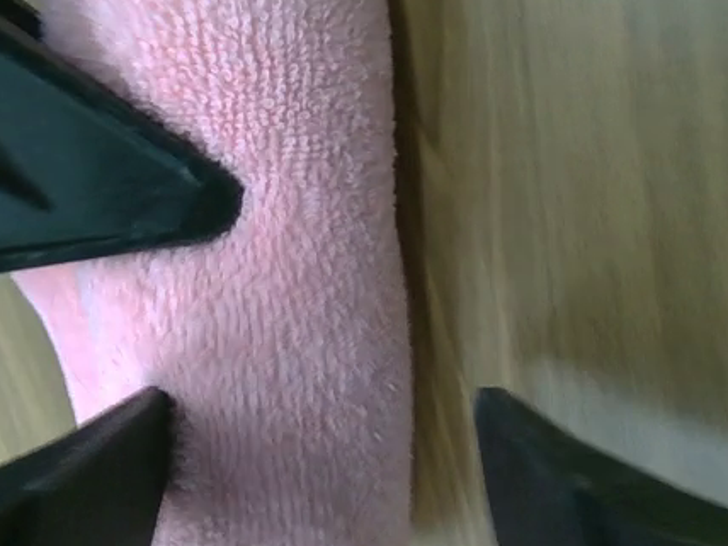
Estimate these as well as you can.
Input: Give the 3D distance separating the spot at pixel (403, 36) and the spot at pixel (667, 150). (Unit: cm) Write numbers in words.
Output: Six centimetres.
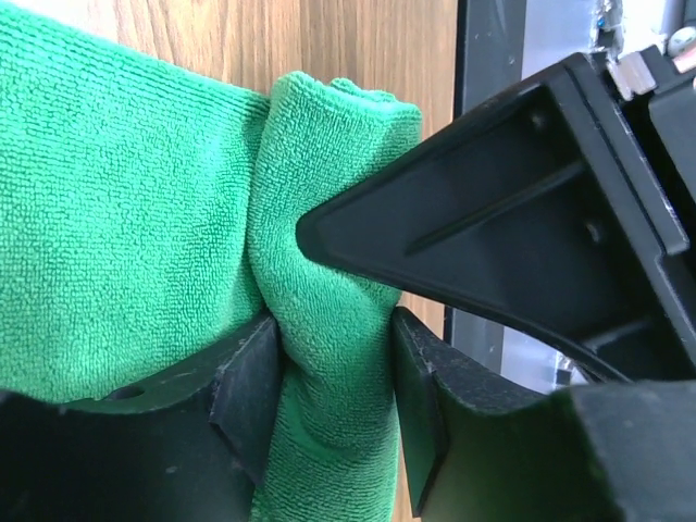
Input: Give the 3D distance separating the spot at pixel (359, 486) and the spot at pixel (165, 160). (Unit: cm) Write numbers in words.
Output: Eleven centimetres.
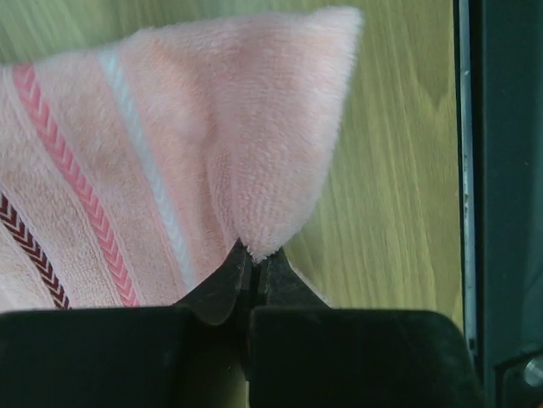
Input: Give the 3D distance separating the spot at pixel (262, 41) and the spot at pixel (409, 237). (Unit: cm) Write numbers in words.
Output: Sixteen centimetres.
